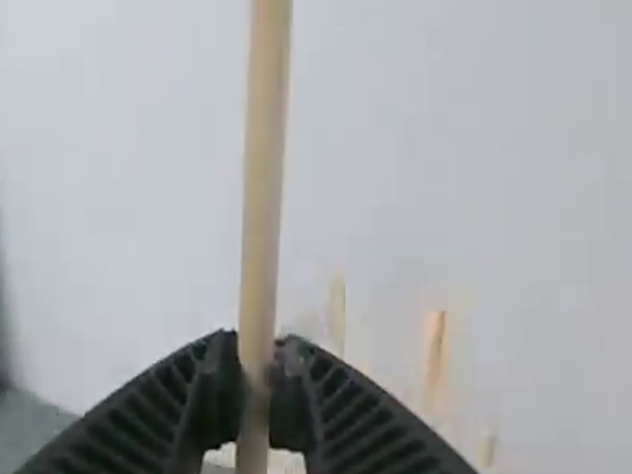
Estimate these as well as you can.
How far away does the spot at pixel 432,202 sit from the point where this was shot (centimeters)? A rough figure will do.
I'd say 38 cm.
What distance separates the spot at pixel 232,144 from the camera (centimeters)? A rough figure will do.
Close to 43 cm.
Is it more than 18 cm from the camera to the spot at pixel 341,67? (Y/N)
Y
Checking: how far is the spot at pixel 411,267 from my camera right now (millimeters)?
About 401 mm from the camera.
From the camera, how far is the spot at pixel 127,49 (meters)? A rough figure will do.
Roughly 0.44 m.
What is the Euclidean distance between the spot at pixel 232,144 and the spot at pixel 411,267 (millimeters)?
They're about 127 mm apart.
